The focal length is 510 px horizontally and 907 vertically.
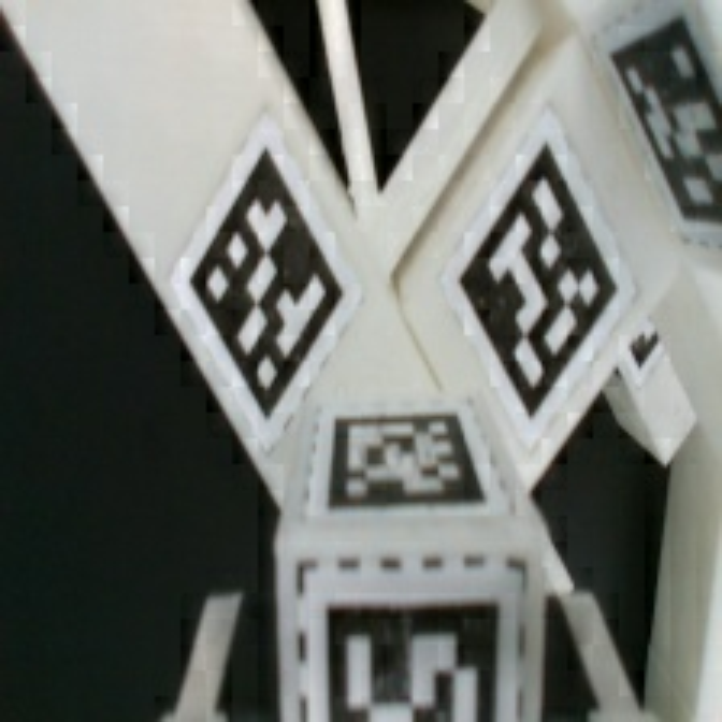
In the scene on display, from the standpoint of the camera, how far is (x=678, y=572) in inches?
7.18

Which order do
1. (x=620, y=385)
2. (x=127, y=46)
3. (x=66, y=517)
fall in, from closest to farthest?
(x=127, y=46)
(x=620, y=385)
(x=66, y=517)

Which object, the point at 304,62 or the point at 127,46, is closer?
the point at 127,46

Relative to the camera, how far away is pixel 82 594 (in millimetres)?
204

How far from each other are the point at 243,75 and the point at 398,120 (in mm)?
89

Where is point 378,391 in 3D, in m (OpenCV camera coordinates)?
(0.003, 0.004, 0.107)

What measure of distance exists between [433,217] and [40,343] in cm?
16.1

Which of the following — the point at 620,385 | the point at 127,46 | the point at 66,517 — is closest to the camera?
the point at 127,46

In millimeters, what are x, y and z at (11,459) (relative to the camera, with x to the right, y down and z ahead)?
(-138, 23, 198)

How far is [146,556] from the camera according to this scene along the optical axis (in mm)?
202

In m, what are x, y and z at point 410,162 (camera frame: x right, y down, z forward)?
(0.010, -0.024, 0.110)

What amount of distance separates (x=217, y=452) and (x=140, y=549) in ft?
0.13

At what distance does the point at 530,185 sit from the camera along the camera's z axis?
10.2cm

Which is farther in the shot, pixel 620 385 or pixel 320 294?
pixel 620 385

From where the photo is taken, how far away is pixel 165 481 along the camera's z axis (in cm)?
19.8

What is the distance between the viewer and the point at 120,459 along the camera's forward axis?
0.648ft

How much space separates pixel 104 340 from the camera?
0.631 ft

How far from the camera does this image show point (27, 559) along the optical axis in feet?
0.66

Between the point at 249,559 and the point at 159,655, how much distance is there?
1.74 inches

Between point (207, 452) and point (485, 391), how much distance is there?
12.6 cm

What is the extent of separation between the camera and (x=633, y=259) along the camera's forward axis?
0.339 ft

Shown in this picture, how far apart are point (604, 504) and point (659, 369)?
0.134 feet
